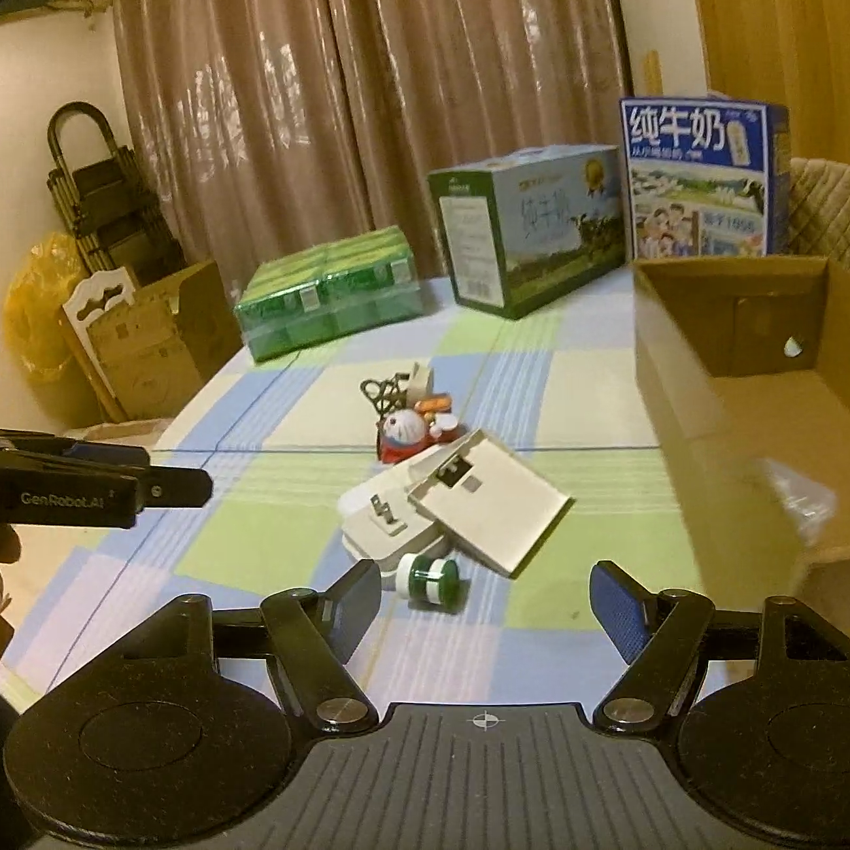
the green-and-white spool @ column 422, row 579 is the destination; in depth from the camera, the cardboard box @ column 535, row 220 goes closer
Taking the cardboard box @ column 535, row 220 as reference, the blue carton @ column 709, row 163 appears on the right side in the photo.
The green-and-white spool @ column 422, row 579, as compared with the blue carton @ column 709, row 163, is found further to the left in the image.
